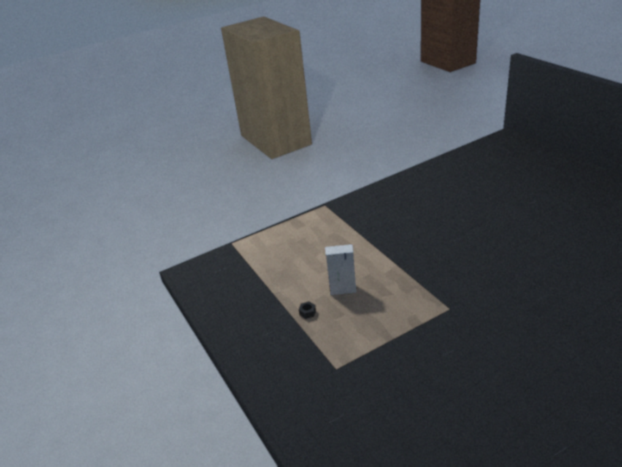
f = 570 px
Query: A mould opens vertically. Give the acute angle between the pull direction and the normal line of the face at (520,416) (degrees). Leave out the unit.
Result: 0
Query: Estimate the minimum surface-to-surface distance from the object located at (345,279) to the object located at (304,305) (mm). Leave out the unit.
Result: 43
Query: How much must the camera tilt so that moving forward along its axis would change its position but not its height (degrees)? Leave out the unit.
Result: 35
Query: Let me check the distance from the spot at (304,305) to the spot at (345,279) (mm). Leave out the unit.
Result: 81
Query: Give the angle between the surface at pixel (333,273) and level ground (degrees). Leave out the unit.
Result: 90
